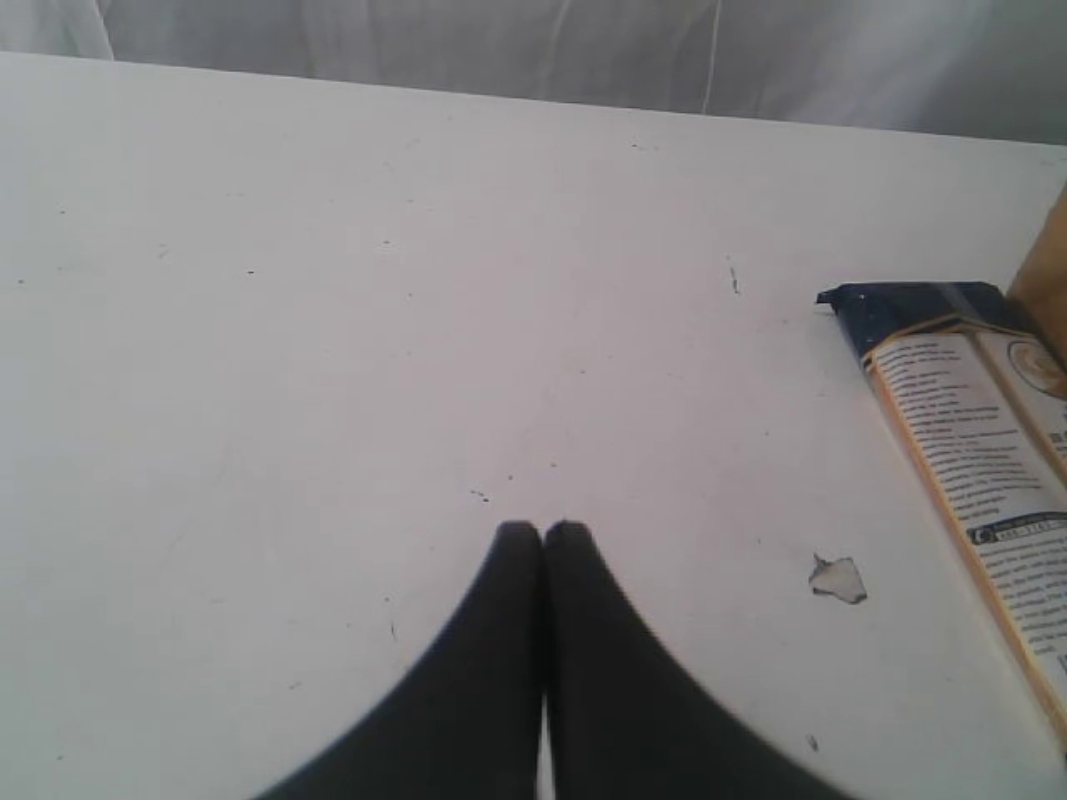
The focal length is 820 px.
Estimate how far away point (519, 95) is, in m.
0.776
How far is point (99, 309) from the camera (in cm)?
41.7
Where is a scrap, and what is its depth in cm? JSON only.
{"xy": [836, 580], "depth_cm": 31.0}
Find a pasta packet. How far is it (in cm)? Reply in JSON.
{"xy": [982, 465], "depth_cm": 33.7}
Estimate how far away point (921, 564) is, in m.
0.320
